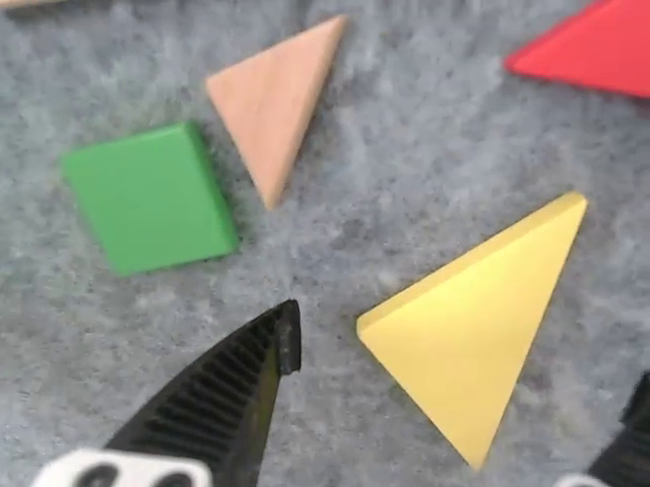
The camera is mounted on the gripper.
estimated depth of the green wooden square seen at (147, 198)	11.9 cm.
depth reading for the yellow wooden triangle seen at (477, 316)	13.0 cm.
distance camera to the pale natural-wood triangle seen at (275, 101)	10.5 cm.
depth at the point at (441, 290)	12.7 cm.
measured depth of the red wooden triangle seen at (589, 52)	10.3 cm.
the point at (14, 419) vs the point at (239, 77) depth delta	6.5 cm.
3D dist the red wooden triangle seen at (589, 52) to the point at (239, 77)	7.9 cm.
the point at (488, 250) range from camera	12.5 cm.
